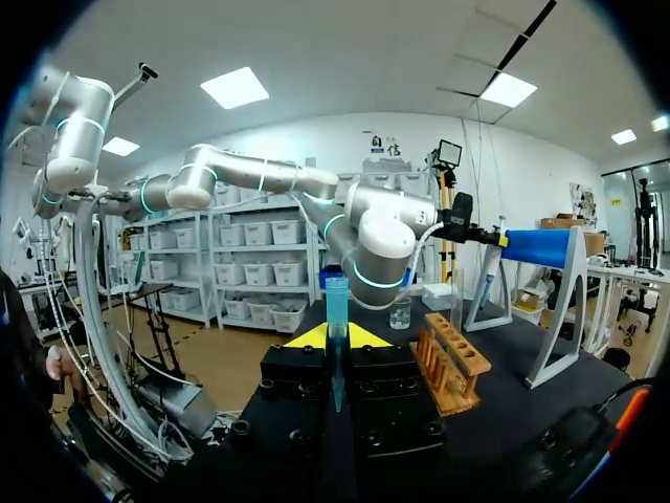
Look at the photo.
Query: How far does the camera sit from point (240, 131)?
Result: Looks like 2.66 m.
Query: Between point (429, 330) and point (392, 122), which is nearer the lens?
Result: Point (429, 330) is closest.
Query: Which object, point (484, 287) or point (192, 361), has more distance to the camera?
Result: It's point (192, 361).
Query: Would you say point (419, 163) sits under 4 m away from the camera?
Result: yep
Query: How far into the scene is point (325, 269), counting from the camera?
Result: Estimated at 2.29 m.
